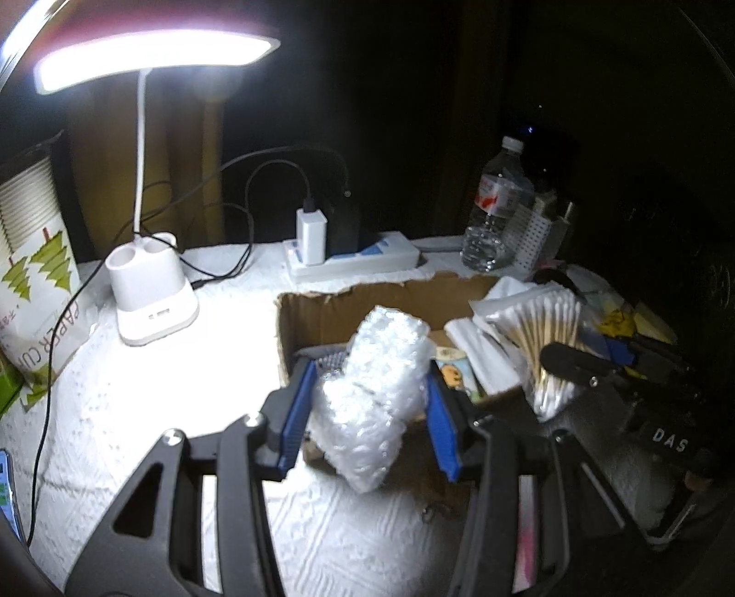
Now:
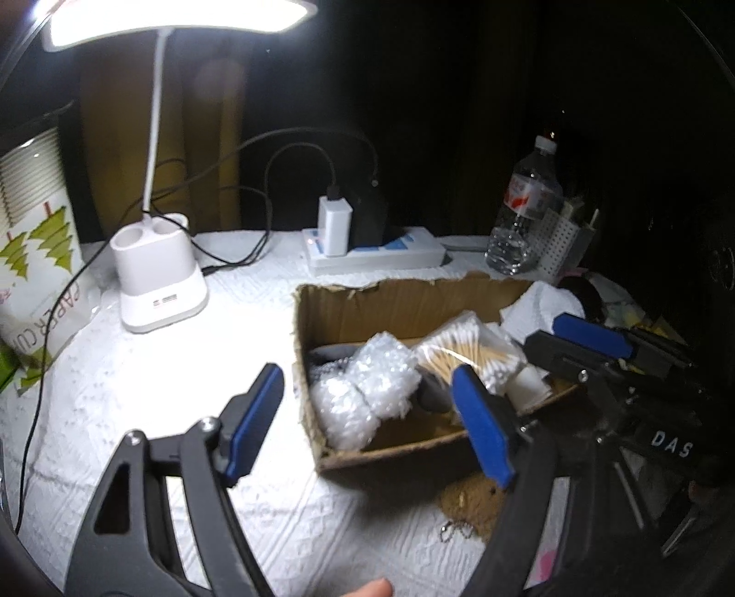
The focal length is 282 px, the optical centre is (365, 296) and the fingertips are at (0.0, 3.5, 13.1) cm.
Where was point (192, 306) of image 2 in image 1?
[185, 318]
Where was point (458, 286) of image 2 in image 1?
[427, 286]
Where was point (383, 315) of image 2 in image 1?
[358, 316]
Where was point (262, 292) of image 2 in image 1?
[248, 301]
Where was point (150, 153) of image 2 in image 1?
[138, 179]
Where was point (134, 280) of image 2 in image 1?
[129, 296]
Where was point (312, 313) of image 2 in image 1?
[293, 318]
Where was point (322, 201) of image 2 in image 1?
[299, 214]
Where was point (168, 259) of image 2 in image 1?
[160, 275]
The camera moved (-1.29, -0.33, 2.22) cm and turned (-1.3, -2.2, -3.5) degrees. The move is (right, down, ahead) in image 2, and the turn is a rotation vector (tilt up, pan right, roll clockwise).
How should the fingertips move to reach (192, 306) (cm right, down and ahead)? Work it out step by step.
In image 1: (185, 318)
Lens distortion: too large to triangulate
Depth by eye: about 24.1 cm
Right of the camera: about -17.0 cm
Down from the camera: about 1.0 cm
From the fingertips = (right, down, depth) - fingertips = (-17.0, 1.0, 24.1) - (0.0, 3.5, 13.1) = (-17.0, -2.5, 11.0) cm
Between the fingers? no
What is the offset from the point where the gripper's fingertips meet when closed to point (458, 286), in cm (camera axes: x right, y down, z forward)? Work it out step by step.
In image 1: (427, 286)
Lens distortion: too large to triangulate
Depth by eye: about 24.7 cm
Right of the camera: about 8.5 cm
Down from the camera: about -0.9 cm
From the fingertips = (right, down, depth) - fingertips = (8.5, -0.9, 24.7) - (0.0, 3.5, 13.1) = (8.5, -4.4, 11.6) cm
Between the fingers? no
